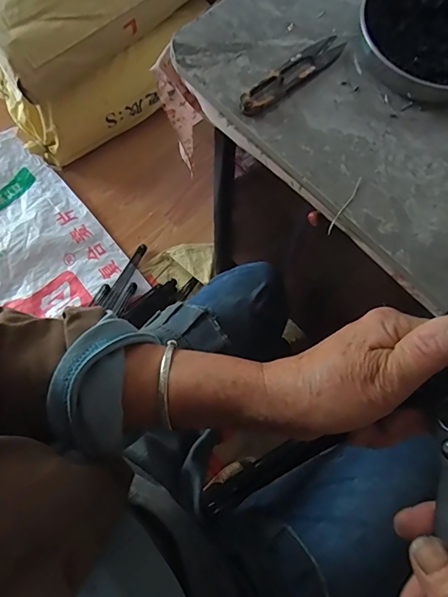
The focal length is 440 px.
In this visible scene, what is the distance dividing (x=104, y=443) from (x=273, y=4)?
1.363ft

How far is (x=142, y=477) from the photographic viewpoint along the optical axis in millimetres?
412

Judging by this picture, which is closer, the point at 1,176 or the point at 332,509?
the point at 332,509

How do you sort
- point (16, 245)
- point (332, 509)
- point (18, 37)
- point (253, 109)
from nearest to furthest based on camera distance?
point (253, 109)
point (332, 509)
point (18, 37)
point (16, 245)

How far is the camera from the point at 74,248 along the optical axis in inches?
46.44

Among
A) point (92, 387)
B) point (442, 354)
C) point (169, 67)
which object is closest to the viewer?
point (442, 354)

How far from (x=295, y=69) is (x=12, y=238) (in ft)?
3.30

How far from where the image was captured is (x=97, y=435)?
248 mm

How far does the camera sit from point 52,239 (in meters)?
1.18

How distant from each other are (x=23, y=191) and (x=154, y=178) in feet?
1.22

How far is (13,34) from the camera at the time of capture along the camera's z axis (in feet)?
3.14

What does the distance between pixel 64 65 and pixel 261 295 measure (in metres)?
0.82

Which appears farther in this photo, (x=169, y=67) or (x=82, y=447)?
(x=169, y=67)

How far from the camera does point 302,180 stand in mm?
365

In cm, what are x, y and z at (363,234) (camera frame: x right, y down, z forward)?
(11.1, -5.1, 35.0)

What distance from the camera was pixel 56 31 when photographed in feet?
3.27

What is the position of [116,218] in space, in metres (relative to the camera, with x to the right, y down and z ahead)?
(-0.298, -0.222, 1.218)

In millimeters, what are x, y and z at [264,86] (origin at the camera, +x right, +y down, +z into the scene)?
(36, -185, 383)

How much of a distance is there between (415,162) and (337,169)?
0.226 feet

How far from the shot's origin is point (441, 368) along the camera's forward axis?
21.8 centimetres

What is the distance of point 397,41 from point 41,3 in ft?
3.10

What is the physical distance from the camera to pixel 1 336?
25.0 cm

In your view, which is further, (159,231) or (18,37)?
(159,231)
